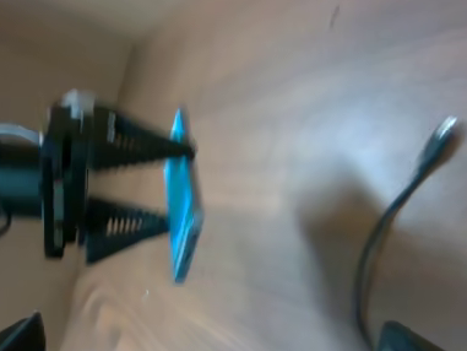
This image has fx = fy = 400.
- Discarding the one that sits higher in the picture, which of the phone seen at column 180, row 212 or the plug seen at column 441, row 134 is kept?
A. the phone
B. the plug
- A.
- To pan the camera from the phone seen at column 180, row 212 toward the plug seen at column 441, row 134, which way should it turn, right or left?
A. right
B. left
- A.
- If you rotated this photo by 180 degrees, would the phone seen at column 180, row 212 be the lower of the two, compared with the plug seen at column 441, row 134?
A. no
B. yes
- A.
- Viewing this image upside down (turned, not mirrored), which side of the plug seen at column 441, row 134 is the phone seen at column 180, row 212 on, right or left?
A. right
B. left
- A.
